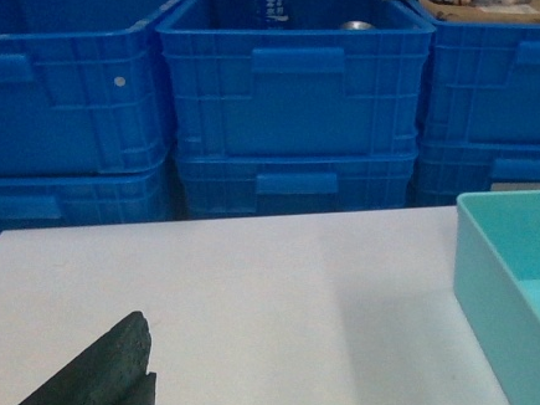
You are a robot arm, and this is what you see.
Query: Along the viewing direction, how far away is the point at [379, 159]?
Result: Looks like 630 mm.
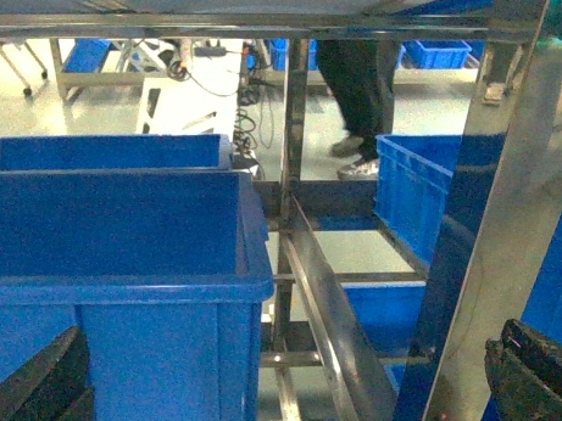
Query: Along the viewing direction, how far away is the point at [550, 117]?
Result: Looks like 209 mm.
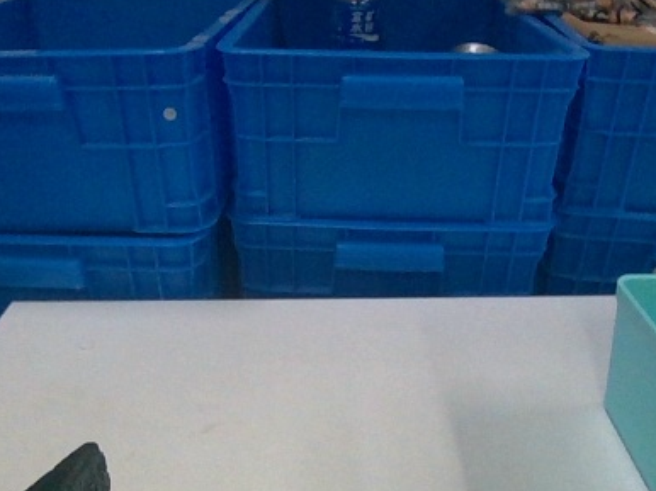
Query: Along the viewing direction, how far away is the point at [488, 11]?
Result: Looks like 937 mm.
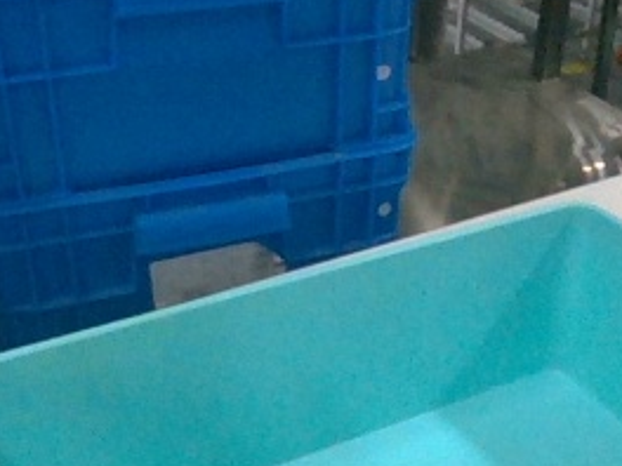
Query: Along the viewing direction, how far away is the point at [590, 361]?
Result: Looks like 491 mm.
